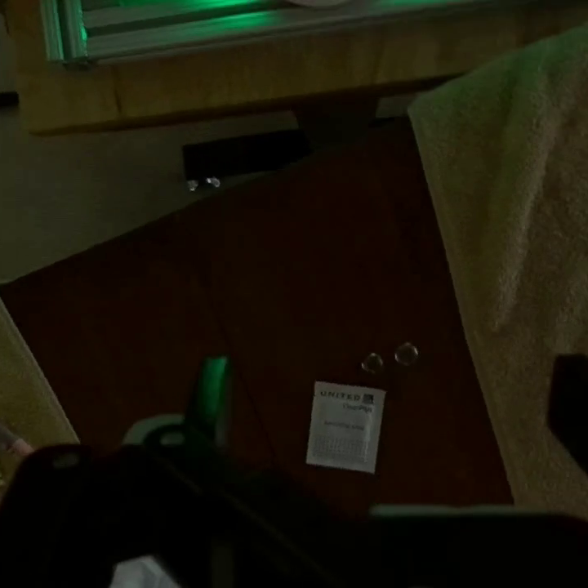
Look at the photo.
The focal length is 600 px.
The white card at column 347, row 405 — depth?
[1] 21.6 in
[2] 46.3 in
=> [1]
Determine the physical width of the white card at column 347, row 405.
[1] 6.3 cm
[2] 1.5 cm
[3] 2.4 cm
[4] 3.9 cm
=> [1]
